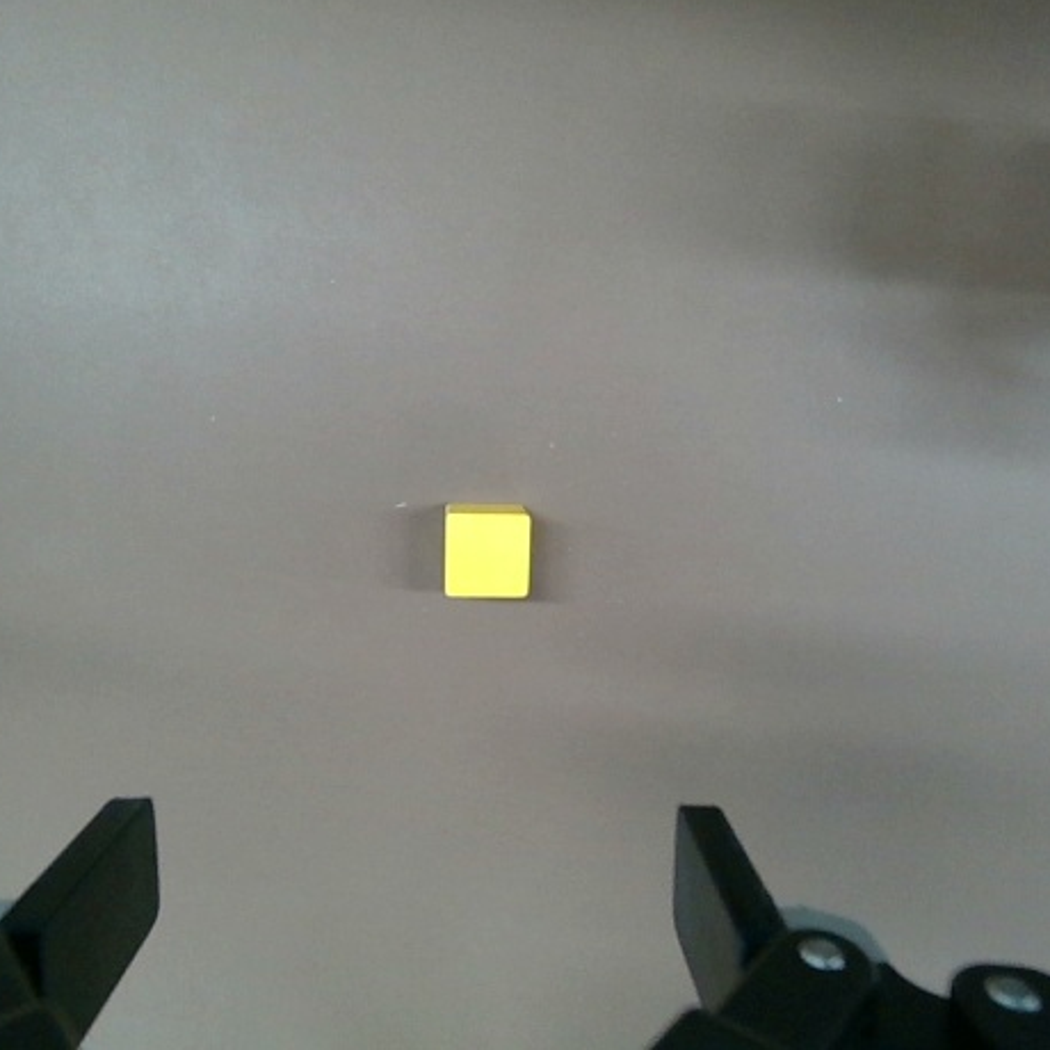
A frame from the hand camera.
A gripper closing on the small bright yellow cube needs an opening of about 0.05 m.
